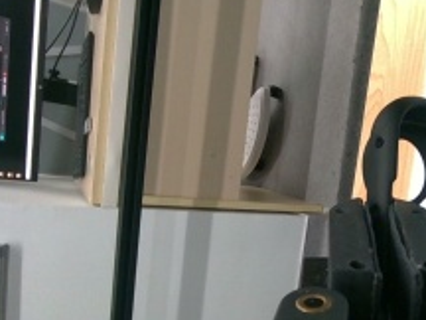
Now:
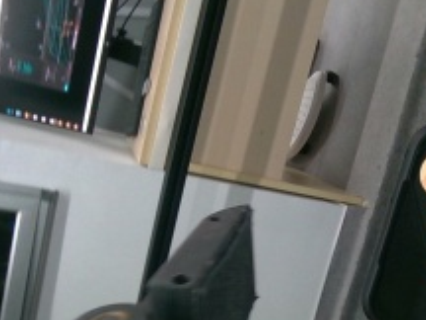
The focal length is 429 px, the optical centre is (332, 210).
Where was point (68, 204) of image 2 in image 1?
[20, 257]
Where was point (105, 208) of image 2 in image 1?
[61, 254]
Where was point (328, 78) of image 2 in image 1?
[272, 93]
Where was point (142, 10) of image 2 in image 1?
[73, 48]
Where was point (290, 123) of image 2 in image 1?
[240, 142]
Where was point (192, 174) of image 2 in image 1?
[147, 207]
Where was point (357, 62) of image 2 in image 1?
[298, 73]
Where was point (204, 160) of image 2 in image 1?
[158, 191]
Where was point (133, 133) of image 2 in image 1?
[80, 174]
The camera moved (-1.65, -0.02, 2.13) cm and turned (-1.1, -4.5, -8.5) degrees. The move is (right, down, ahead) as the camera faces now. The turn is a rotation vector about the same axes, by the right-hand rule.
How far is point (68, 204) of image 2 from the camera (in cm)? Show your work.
In image 1: (20, 257)
Lens distortion: small
With the camera's turn undone = (20, 257) rotated by (1.1, 4.5, 8.5) degrees = (66, 205)
Disparity in x = 66 - 68 = -2 px, too small to triangulate
Depth by eye: about 107.3 cm
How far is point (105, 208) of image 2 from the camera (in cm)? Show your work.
In image 1: (61, 254)
Lens distortion: small
With the camera's turn undone = (61, 254) rotated by (1.1, 4.5, 8.5) degrees = (103, 208)
Disparity in x = 103 - 105 = -2 px, too small to triangulate
Depth by eye: about 111.4 cm
